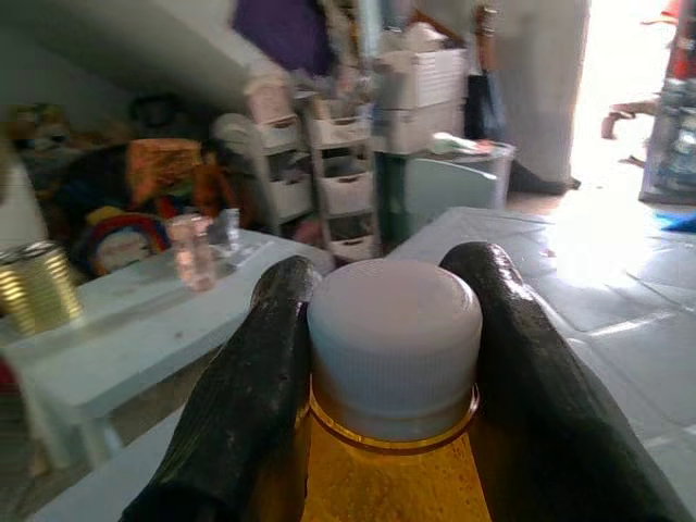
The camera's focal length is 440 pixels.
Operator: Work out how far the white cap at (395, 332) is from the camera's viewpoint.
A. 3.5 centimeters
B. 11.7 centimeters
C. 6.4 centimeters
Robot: C
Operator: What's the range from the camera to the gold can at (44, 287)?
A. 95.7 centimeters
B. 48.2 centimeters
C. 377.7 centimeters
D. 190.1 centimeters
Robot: A
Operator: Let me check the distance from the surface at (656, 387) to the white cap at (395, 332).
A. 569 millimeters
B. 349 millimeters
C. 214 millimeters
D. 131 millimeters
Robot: B
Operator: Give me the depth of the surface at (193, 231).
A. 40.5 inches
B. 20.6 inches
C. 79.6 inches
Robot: A
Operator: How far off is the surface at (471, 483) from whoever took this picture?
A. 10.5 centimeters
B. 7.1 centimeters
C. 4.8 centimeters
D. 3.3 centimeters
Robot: B
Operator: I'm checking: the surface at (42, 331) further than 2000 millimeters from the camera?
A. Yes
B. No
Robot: B
